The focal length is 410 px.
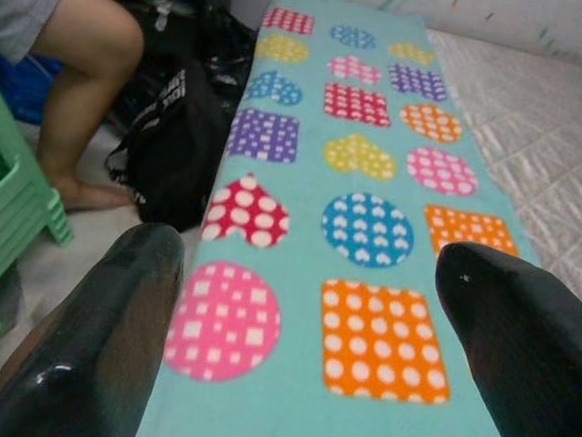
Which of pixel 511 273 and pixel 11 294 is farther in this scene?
pixel 11 294

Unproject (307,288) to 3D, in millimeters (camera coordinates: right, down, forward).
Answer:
(19, 84, 483)

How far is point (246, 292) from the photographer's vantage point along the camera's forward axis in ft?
1.51

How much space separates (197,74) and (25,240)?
1.611ft

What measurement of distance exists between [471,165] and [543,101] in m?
0.49

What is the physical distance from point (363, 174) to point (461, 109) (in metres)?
0.41

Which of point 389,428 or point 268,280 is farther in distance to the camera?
point 268,280

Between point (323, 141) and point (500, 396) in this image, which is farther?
point (323, 141)

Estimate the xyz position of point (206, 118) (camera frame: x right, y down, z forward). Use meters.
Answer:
(-0.175, -0.208, 0.849)

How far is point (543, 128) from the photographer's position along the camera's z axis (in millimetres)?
942

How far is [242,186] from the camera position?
1.927ft

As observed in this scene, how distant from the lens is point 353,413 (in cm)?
38.7

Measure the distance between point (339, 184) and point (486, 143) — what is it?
39.5 cm

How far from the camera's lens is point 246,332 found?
0.42 meters

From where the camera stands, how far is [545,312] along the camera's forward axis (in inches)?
2.58

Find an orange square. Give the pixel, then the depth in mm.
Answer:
(383, 338), 455 mm

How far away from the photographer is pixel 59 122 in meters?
0.81

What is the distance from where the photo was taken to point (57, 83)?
79.4 centimetres
